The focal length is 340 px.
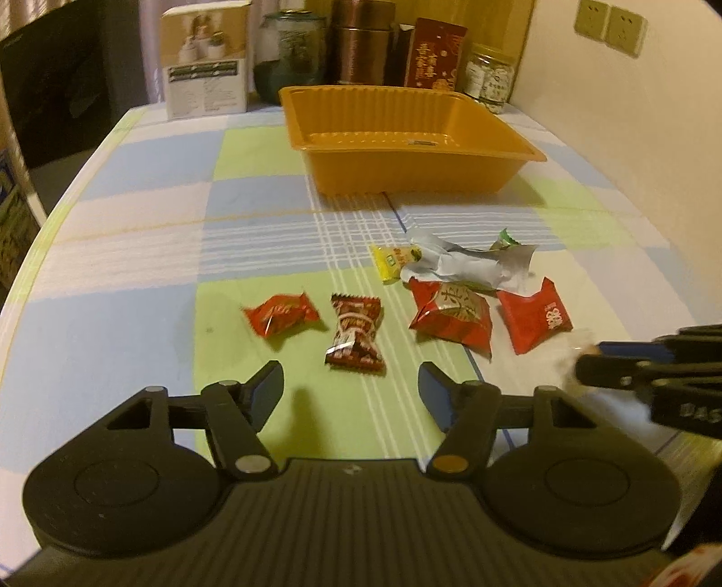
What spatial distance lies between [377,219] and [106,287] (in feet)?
0.79

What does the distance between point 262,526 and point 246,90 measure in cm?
54.0

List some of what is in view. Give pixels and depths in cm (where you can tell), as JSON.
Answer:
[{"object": "dark jar", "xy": [293, 49], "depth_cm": 40.5}, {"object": "copper tin", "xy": [363, 43], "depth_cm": 43.4}, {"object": "glass jar", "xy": [489, 78]}, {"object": "yellow packet", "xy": [395, 261], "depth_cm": 24.9}, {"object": "crumpled silver wrapper", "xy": [469, 266], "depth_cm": 24.0}, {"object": "dark red-brown candy", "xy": [356, 336], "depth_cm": 19.4}]

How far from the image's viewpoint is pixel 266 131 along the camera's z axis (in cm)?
40.3

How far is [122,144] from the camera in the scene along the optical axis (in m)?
0.36

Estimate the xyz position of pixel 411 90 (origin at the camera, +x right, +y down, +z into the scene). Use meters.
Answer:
(0.072, -0.282, 0.405)

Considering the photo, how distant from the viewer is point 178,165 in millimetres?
330

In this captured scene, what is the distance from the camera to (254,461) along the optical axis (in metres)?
0.06

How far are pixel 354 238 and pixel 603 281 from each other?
0.841 feet

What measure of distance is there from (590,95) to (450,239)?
51.6 cm

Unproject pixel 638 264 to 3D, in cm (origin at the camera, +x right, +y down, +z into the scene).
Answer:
(34.5, -3.3, 31.1)

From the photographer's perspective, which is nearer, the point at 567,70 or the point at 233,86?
the point at 233,86

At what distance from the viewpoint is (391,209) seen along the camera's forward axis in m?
0.31

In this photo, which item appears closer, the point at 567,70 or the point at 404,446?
the point at 404,446

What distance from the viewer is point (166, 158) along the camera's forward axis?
0.34 meters

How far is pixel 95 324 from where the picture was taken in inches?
7.30

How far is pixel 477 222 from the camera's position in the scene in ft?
1.03

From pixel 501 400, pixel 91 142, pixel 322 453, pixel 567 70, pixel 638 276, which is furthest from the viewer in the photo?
pixel 91 142
